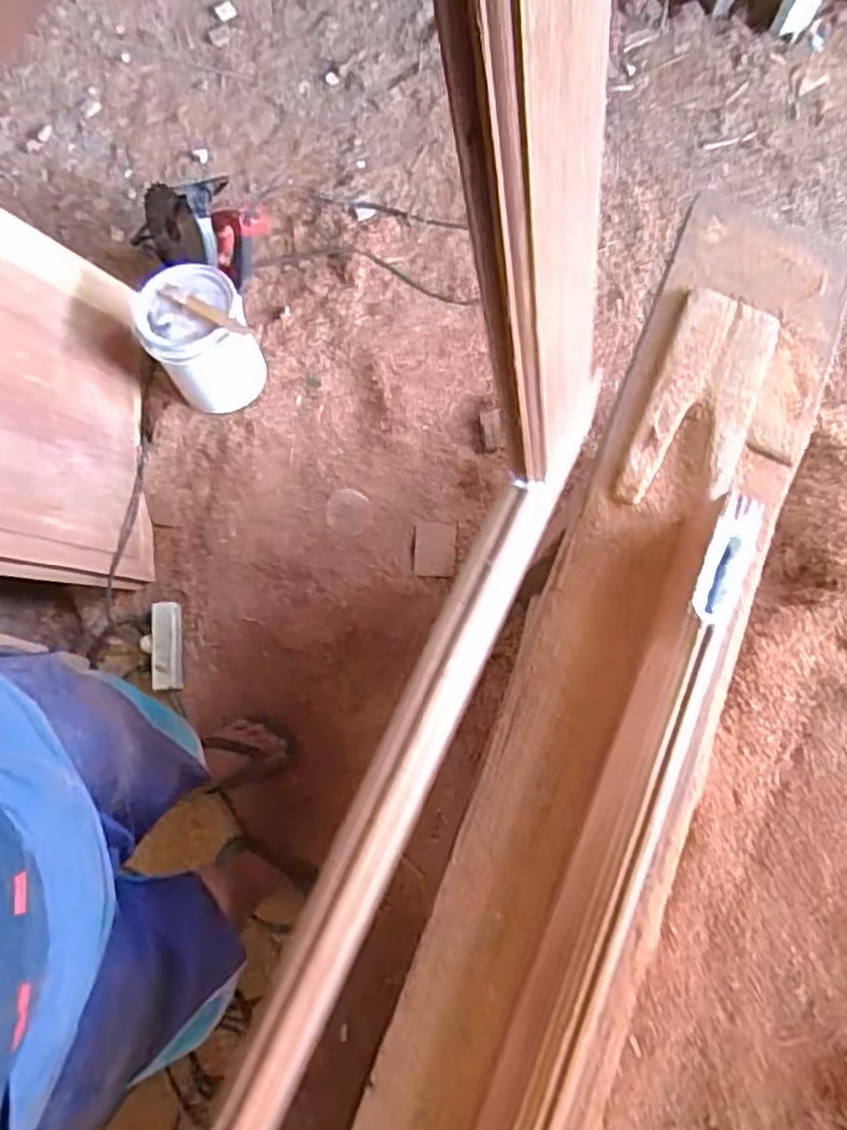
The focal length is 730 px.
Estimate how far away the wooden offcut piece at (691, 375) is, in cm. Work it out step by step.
Endpoints: (719, 293), (637, 505)
Physical span: about 23.9 cm
Span in the image = sqrt((719 - 637)^2 + (505 - 293)^2) = 227 px
Distance = focal length * physical span / span in the image = 730 * 23.9 / 227 = 76.9 cm
